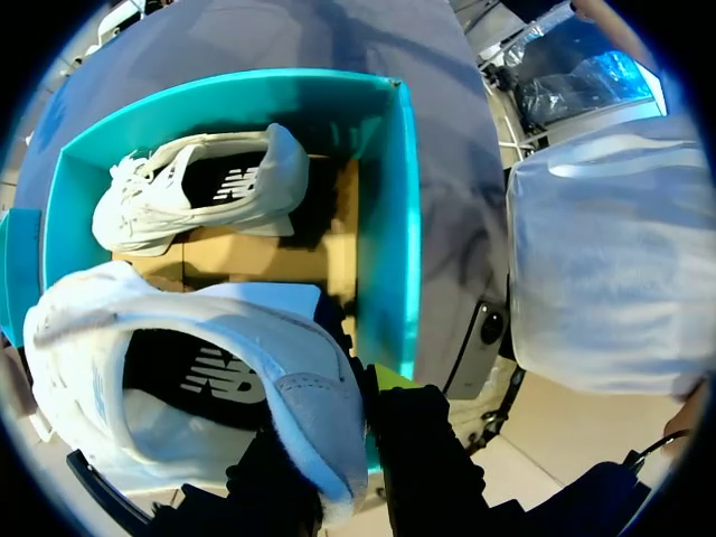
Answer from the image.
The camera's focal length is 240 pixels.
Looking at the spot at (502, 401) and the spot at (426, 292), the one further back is the spot at (502, 401).
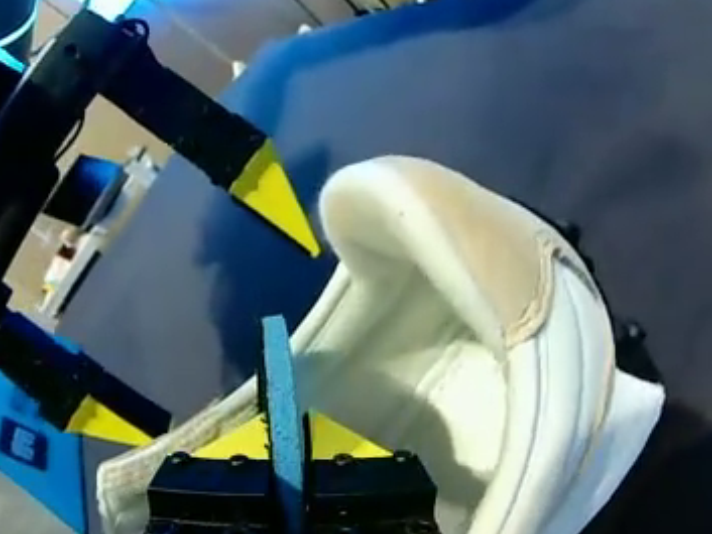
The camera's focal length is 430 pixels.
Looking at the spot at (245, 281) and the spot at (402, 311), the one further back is the spot at (245, 281).
